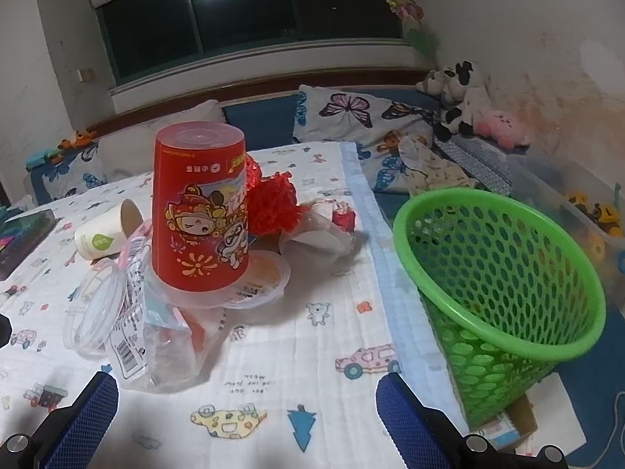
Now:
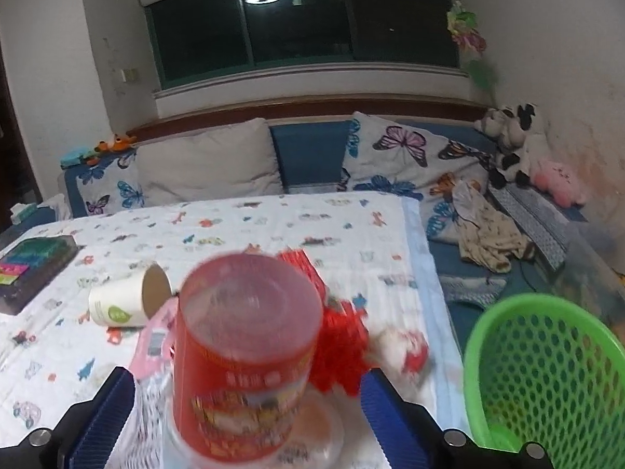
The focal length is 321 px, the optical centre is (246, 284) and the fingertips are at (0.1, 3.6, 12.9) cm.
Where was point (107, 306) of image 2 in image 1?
[91, 236]
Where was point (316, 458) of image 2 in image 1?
[272, 293]
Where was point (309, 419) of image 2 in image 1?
[261, 267]
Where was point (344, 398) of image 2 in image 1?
[285, 237]
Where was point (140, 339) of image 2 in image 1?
[121, 254]
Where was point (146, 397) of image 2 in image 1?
[129, 275]
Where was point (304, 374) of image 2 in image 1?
[239, 176]
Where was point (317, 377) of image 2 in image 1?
[258, 216]
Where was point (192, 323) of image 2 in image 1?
[162, 143]
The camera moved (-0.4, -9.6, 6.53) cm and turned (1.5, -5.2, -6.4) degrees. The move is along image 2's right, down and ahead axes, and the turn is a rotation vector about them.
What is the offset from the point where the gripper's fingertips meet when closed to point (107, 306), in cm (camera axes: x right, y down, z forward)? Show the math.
Same point in image 1: (91, 236)
Lens distortion: too large to triangulate
Estimated depth ≈ 33.1 cm
Right of the camera ≈ -15.4 cm
Down from the camera ≈ 2.4 cm
Offset = (right, down, depth) - fingertips = (-15.4, 2.4, 33.1) - (0.1, 3.6, 12.9) = (-15.5, -1.2, 20.2) cm
Between the fingers? no
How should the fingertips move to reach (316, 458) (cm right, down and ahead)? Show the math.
Same point in image 1: (272, 293)
Lens distortion: too large to triangulate
Estimated depth ≈ 18.0 cm
Right of the camera ≈ 4.5 cm
Down from the camera ≈ 11.1 cm
Offset = (right, down, depth) - fingertips = (4.5, 11.1, 18.0) - (0.1, 3.6, 12.9) = (4.4, 7.5, 5.1) cm
Between the fingers? no
